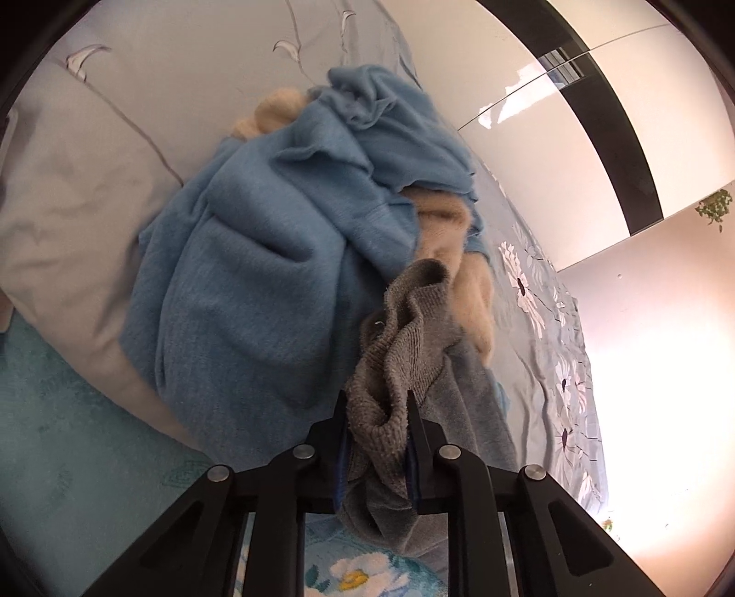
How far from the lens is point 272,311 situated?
0.103m

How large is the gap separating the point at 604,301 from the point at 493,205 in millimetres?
1588

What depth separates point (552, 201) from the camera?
0.972 metres

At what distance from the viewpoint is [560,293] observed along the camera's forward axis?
0.976 metres

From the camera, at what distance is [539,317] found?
62.3 cm

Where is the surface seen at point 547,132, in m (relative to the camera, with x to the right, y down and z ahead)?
(0.686, -0.743, 0.756)

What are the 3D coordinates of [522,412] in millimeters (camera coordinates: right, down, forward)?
(225, 133, 365)

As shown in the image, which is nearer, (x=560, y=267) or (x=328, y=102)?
(x=328, y=102)

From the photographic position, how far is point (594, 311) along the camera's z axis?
155.6 cm

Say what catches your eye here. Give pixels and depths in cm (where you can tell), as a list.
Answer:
- blue knit garment (276, 239)
- light blue floral quilt (542, 294): 72.5 cm
- pale grey pillow (69, 207)
- grey sweatshirt (404, 349): 10.5 cm

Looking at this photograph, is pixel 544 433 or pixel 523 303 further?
pixel 523 303

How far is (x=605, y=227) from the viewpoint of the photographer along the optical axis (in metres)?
0.956

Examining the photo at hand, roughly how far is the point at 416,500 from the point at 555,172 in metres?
1.292

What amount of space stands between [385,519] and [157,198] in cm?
25.1

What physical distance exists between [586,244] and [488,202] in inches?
34.09

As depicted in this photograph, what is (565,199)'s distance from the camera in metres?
0.943

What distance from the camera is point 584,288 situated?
1.635 meters

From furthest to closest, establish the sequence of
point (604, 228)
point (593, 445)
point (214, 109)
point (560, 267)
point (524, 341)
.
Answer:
1. point (560, 267)
2. point (604, 228)
3. point (593, 445)
4. point (524, 341)
5. point (214, 109)
